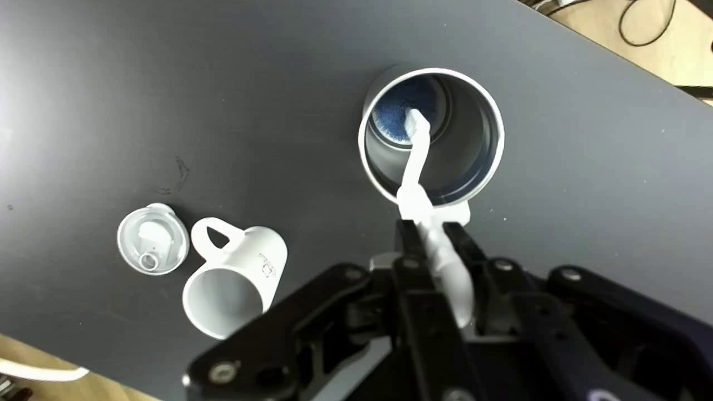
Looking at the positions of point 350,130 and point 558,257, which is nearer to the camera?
point 350,130

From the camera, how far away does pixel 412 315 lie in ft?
0.310

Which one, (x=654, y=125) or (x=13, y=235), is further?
(x=13, y=235)

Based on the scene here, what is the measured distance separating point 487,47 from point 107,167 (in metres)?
0.464

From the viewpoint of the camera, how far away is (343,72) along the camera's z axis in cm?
44.7

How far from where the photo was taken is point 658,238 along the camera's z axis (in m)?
0.487

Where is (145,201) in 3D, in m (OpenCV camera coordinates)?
(-0.266, -0.002, 0.512)

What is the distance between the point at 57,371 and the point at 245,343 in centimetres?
164.1

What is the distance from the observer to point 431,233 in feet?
0.510

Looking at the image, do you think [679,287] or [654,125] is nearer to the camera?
[654,125]

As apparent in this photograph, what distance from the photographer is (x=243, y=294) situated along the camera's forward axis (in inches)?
18.28

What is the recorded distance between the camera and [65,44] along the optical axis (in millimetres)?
456

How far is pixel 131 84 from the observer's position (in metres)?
0.466

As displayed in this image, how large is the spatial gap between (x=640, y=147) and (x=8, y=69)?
0.722m

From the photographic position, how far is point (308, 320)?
0.098 meters

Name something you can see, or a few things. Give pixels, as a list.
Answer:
- clear lid (154, 240)

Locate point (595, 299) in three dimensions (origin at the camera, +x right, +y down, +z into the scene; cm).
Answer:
(6.3, 2.6, 10.9)

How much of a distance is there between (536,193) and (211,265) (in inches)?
14.46
